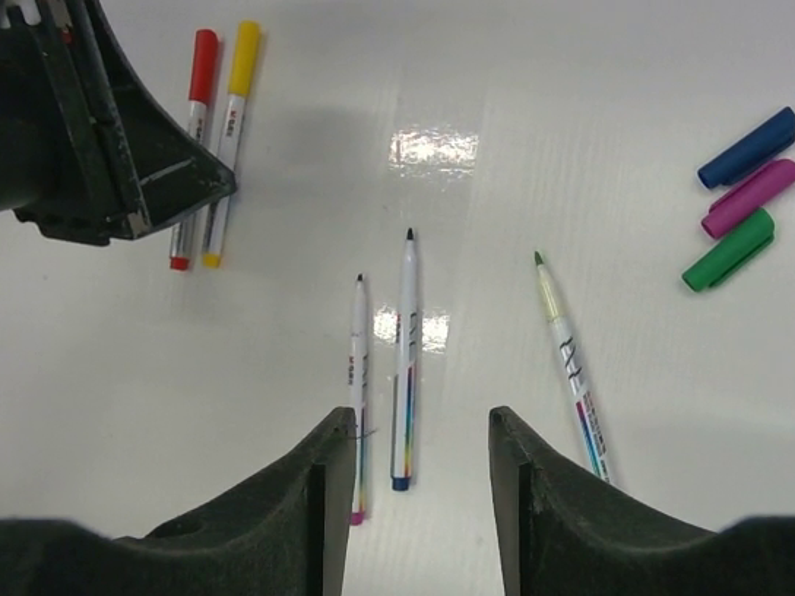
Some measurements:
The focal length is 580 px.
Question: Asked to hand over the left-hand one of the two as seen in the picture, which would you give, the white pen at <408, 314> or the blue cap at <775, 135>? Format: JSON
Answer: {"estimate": "the white pen"}

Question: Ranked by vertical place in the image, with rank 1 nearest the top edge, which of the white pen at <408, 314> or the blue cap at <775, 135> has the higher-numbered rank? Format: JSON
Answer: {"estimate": "the white pen"}

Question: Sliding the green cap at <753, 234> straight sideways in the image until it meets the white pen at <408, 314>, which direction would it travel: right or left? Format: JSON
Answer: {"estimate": "left"}

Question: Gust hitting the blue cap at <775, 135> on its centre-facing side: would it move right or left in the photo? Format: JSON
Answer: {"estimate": "right"}

